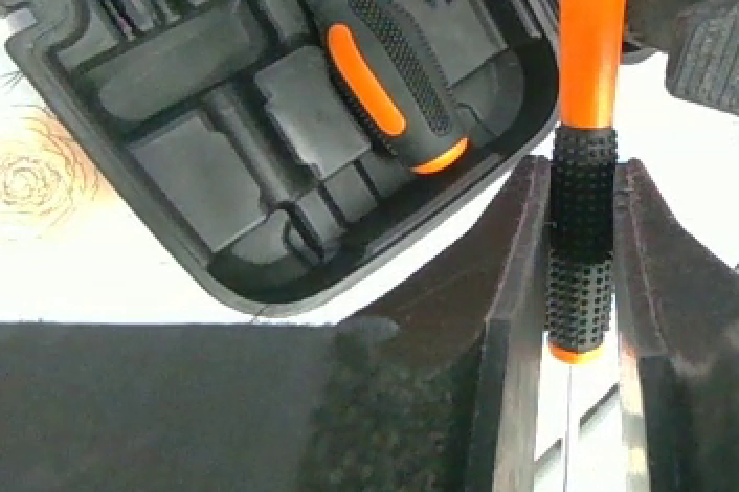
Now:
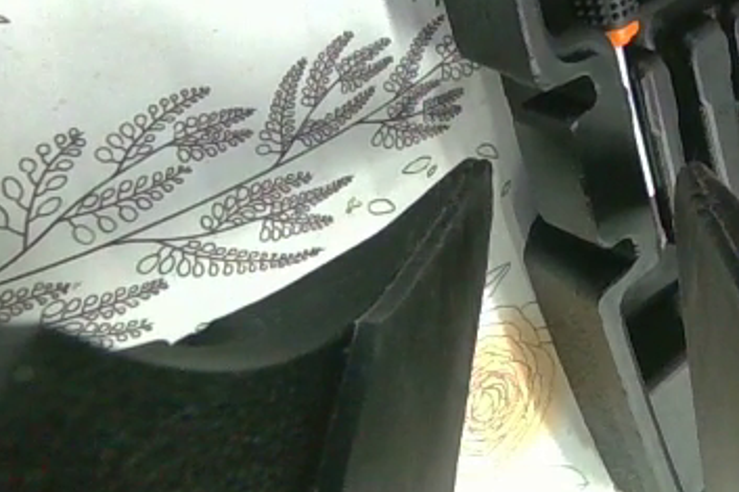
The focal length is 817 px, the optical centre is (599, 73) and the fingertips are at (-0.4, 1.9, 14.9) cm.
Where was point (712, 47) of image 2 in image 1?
out of view
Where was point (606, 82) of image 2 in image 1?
out of view
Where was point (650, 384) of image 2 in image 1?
[128, 138]
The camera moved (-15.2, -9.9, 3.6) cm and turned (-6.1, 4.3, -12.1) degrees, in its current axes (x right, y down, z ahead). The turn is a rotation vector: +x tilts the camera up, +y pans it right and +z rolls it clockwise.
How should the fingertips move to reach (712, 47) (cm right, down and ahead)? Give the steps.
Match in image 1: out of view, so can't triangulate
Depth ≈ 17.0 cm
Right of the camera = (x - centre x) * depth / focal length = (712 - 599) * 17.0 / 817 = 2.4 cm
Down from the camera = (y - centre y) * depth / focal length = (47 - 73) * 17.0 / 817 = -0.5 cm
Offset = (right, down, depth) - fingertips = (2.4, -0.5, 17.0) - (-0.4, 1.9, 14.9) = (2.8, -2.4, 2.1) cm
Between the fingers? no
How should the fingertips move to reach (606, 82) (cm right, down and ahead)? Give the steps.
Match in image 1: out of view, so can't triangulate
Depth ≈ 14.1 cm
Right of the camera = (x - centre x) * depth / focal length = (606 - 599) * 14.1 / 817 = 0.1 cm
Down from the camera = (y - centre y) * depth / focal length = (82 - 73) * 14.1 / 817 = 0.2 cm
Offset = (right, down, depth) - fingertips = (0.1, 0.2, 14.1) - (-0.4, 1.9, 14.9) = (0.5, -1.7, -0.8) cm
Between the fingers? maybe
